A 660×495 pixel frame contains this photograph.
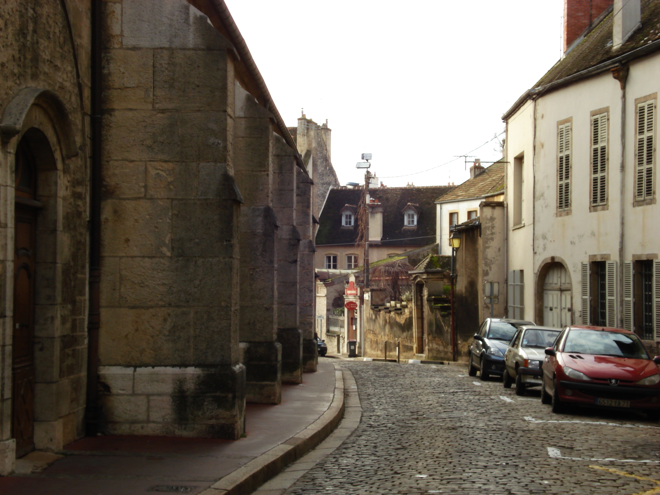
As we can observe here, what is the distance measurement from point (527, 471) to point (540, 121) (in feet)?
55.0

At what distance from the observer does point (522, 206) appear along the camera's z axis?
993 inches

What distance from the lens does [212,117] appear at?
8.62 m

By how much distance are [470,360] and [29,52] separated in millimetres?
16017

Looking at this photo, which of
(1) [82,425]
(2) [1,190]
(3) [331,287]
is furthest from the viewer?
(3) [331,287]

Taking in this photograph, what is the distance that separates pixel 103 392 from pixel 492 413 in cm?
656

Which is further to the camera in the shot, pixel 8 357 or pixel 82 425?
pixel 82 425

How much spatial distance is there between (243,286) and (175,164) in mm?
4225

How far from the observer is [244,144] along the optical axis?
40.4 feet

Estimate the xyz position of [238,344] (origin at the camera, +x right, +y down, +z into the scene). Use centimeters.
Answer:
(-105, 111, 869)

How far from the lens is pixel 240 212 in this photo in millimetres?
12383

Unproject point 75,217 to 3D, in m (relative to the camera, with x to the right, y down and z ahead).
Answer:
(-2.69, -0.31, 8.05)

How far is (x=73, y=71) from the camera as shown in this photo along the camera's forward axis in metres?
7.97

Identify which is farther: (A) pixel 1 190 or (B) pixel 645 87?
(B) pixel 645 87

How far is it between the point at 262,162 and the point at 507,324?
10002 mm

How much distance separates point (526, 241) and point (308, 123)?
34818 mm

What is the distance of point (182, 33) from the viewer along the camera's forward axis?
8.58 metres

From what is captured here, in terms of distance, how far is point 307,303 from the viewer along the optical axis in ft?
63.1

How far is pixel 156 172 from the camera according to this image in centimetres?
859

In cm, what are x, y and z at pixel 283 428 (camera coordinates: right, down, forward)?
(-59, 230, 969)

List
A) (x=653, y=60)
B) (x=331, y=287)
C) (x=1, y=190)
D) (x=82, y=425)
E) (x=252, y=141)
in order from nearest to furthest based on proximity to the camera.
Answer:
(x=1, y=190)
(x=82, y=425)
(x=252, y=141)
(x=653, y=60)
(x=331, y=287)

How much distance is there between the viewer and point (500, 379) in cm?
1983

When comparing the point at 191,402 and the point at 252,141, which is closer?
the point at 191,402
